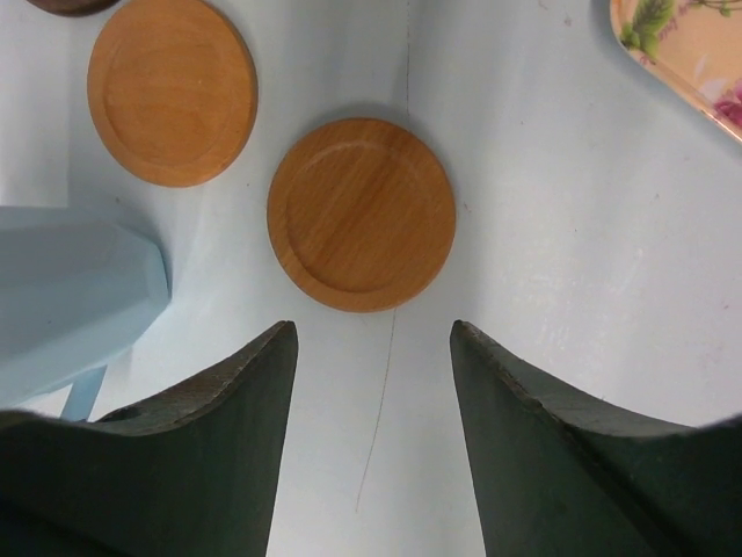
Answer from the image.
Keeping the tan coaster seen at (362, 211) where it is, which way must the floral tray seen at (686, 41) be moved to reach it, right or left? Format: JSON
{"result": "left"}
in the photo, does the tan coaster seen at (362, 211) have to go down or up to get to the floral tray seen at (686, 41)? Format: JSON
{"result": "up"}
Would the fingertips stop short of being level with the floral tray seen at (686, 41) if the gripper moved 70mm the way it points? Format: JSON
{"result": true}
